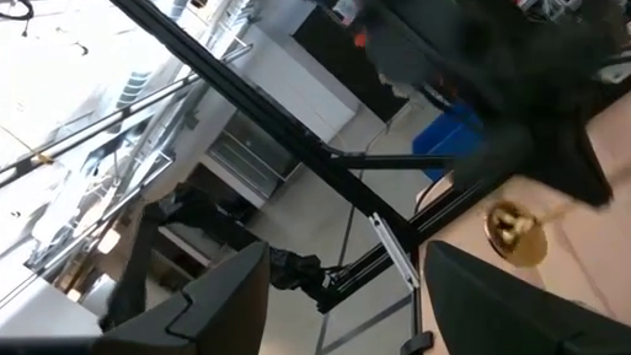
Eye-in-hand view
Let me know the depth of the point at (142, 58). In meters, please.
Approx. 4.291 m
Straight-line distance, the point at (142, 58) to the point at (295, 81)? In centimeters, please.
Approx. 187.5 cm
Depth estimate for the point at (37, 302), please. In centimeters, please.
Approx. 441.5 cm
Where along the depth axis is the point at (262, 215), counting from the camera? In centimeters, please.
Approx. 562.5 cm
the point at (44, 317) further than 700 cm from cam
No
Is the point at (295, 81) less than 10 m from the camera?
Yes
